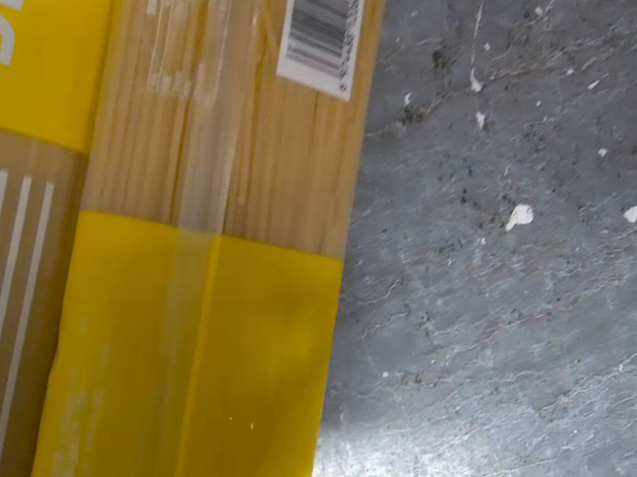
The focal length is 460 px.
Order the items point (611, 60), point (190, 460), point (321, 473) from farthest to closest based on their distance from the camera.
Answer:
point (611, 60)
point (321, 473)
point (190, 460)

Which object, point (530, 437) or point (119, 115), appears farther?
point (530, 437)

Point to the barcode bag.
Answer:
(210, 381)

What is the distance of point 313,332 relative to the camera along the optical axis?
0.465ft

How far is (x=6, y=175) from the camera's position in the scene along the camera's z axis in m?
0.13

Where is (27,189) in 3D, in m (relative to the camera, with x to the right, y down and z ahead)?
(-0.080, -0.012, 0.130)

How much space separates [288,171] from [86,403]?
8.3 centimetres

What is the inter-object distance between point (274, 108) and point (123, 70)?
0.140 ft

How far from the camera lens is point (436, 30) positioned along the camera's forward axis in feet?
0.59

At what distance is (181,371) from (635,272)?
0.18m

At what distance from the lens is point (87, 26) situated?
0.14 metres

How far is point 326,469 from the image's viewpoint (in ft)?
0.53

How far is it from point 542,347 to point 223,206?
0.13 metres

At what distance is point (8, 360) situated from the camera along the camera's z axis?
5.03 inches

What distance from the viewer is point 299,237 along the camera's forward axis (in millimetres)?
142

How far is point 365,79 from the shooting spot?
15.2 cm

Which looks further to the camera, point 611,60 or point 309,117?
point 611,60

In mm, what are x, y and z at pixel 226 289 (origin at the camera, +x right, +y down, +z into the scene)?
(-26, 14, 133)
